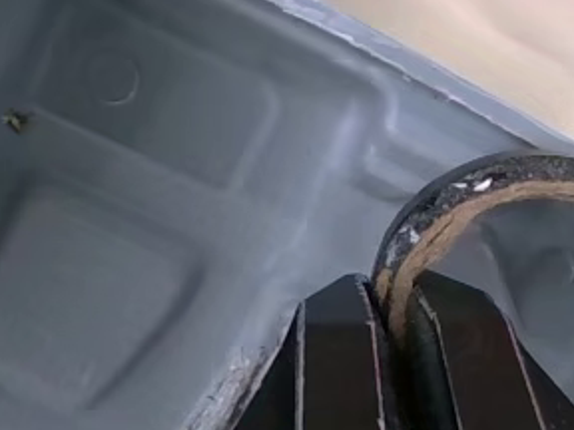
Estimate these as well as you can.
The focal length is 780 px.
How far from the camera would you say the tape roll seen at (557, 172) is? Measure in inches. 3.6 in.
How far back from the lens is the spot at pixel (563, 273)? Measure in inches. 4.5 in.
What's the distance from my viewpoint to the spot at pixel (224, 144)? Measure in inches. 4.4 in.
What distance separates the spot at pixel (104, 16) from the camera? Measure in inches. 4.2 in.
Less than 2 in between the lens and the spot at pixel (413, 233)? No.
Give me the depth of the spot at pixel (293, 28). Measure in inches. 4.0 in.
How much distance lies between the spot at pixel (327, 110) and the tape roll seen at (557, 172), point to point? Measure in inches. 1.3 in.
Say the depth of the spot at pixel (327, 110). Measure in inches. 4.3 in.
